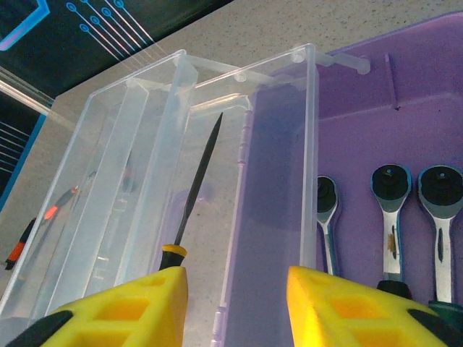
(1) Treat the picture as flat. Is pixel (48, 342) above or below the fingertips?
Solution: Below
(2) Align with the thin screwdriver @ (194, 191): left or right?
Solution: Left
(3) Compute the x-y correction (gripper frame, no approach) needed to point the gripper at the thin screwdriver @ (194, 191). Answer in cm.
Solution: Left: 3.0 cm, down: 3.1 cm
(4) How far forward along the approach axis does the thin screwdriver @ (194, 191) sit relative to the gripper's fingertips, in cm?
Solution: 11.6 cm
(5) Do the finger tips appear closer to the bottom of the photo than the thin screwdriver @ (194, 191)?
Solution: Yes
